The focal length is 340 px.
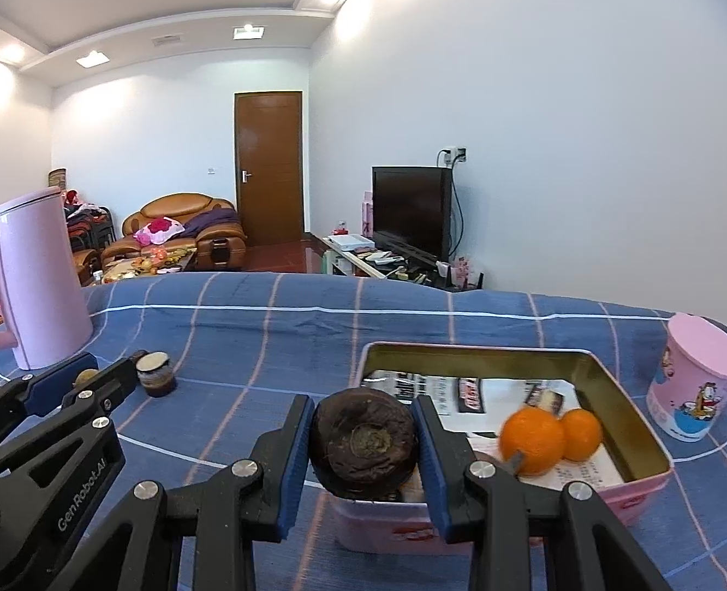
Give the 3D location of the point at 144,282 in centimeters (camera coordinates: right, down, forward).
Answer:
(-29.1, -2.2, 37.9)

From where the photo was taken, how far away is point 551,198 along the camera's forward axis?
1.079 meters

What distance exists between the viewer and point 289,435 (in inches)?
3.48

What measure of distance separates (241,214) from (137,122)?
1956 millimetres

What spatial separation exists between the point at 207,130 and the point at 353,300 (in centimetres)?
428.4

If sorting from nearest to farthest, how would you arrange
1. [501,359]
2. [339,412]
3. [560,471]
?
[339,412]
[560,471]
[501,359]

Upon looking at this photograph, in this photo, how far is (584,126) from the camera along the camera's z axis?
86.7cm

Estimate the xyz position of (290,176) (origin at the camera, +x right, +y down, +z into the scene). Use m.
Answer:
(-0.948, -1.565, 4.118)

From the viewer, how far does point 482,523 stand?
0.058 meters

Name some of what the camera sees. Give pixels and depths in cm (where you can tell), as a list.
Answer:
- jar (155, 373): 24.8 cm
- pink cartoon-printed cup (697, 384)
- dark round fruit (363, 442): 9.5 cm
- yellow-green fruit (86, 377)

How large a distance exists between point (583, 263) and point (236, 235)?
297.8cm

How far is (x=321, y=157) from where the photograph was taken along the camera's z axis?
11.870 ft

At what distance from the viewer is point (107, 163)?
10.011 feet

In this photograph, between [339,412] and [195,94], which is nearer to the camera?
[339,412]

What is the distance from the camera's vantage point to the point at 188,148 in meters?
3.487

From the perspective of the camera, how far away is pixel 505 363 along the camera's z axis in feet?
0.854

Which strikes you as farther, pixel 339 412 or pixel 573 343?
pixel 573 343

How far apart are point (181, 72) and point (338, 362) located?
183.96 inches
